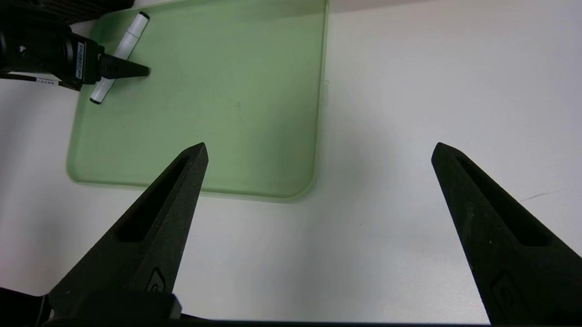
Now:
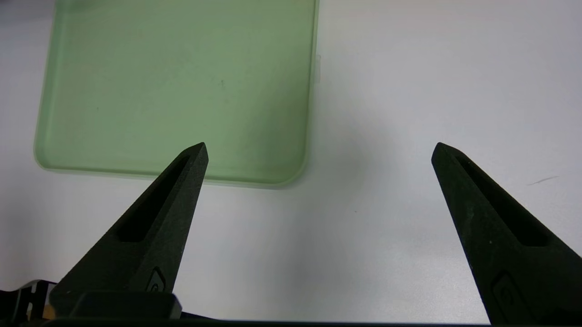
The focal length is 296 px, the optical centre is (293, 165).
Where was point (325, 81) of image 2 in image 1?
[332, 102]
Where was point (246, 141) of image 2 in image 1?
[259, 157]
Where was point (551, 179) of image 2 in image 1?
[544, 194]
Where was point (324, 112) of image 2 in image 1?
[331, 131]
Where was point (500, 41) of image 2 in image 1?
[494, 66]
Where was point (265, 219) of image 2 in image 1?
[277, 230]
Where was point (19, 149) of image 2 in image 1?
[53, 164]
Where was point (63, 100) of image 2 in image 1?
[93, 120]
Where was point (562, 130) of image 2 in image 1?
[554, 148]
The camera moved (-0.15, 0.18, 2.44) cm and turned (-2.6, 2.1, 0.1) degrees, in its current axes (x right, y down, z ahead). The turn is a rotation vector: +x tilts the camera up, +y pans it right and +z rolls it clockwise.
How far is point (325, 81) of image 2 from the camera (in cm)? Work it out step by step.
Match in image 1: (332, 102)
Lens distortion: small
Without the rotation = (332, 102) rotated by (2.6, -2.1, -0.1) degrees = (321, 88)
Shift in y = 88 − 81 = 7 px, too small to triangulate
Estimated depth ≈ 30.3 cm
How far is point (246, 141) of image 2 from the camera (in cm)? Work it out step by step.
Match in image 1: (259, 157)
Lens distortion: small
Without the rotation = (259, 157) rotated by (2.6, -2.1, -0.1) degrees = (248, 144)
Shift in y = 144 − 141 = 3 px, too small to triangulate
Estimated depth ≈ 31.9 cm
